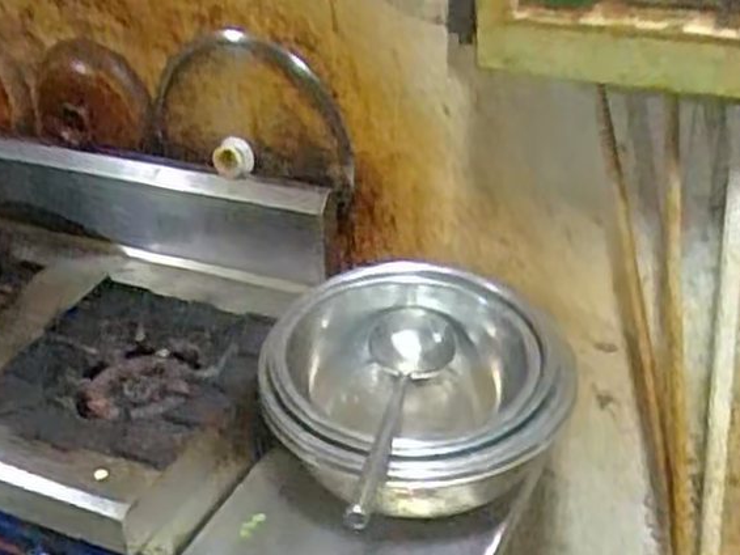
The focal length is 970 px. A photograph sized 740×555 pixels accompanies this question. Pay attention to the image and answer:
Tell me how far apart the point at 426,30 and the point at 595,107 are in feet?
1.02

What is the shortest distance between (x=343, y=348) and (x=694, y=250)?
0.44 meters

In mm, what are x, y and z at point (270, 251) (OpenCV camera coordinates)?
(-162, -41, 1575)

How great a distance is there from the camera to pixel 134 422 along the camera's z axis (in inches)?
44.79

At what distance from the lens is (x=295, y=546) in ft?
3.53

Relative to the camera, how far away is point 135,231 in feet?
4.80

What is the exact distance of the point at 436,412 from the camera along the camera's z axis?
120.1 cm

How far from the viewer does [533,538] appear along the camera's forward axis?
1.47 meters

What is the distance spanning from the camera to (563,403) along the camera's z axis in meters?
1.09

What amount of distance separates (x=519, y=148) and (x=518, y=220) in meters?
0.14

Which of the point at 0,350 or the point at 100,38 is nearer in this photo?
the point at 0,350

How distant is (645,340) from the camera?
1243 mm

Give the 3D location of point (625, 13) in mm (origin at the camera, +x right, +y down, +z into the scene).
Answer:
(266, -275, 1027)

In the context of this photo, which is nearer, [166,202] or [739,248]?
[739,248]

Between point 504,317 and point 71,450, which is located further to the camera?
point 504,317

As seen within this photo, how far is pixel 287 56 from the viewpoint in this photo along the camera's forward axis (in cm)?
130.8

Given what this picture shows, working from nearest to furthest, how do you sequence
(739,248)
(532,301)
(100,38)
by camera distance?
(739,248)
(532,301)
(100,38)

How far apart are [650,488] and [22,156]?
103.2 centimetres

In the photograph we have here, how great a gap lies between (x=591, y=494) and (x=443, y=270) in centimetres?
40.4

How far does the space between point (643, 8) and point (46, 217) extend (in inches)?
37.95

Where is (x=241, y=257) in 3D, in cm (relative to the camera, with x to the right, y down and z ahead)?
(-19.9, -3.2, 150.3)

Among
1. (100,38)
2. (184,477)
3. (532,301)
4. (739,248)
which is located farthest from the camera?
(100,38)

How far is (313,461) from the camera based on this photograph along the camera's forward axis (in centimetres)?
106.2
